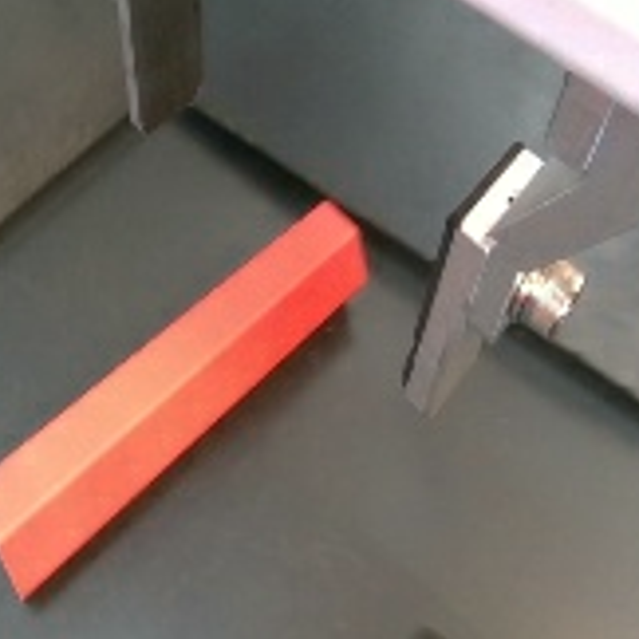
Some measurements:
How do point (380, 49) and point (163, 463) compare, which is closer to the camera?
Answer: Looks like point (163, 463).
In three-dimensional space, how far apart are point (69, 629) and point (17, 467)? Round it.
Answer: About 4 centimeters.
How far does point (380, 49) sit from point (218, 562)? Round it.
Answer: That's roughly 18 centimeters.
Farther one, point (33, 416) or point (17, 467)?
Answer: Point (33, 416) is farther.
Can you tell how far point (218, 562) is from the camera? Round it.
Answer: The camera is 20 centimeters from point (218, 562).
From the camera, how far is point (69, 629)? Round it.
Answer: Maybe 18 centimeters.
